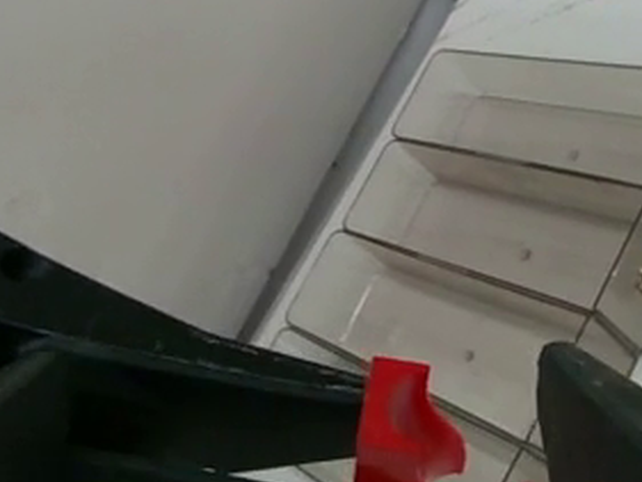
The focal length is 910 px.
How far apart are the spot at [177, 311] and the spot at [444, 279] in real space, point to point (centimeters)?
~26.8 cm
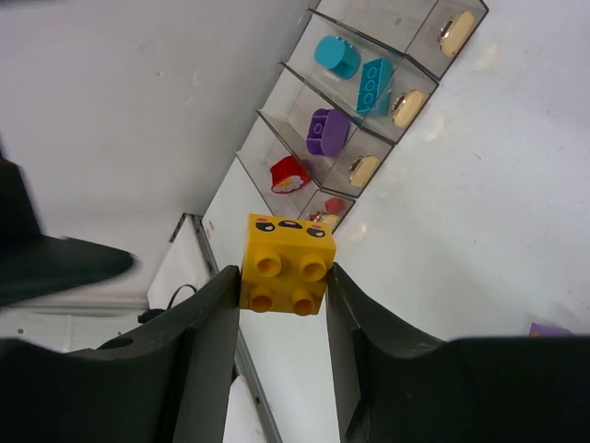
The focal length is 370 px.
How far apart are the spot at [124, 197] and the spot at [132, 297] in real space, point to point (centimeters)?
~30.5 cm
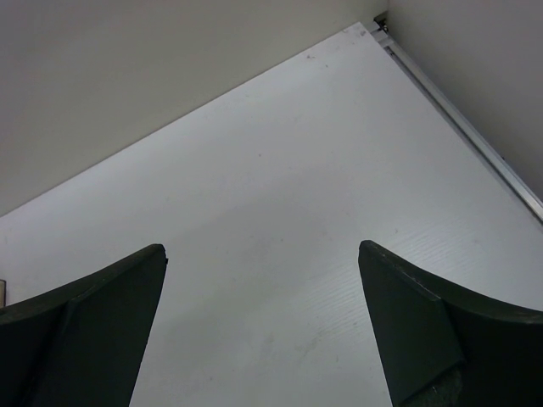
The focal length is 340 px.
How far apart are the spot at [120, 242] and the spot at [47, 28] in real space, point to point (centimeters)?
~32.9 cm
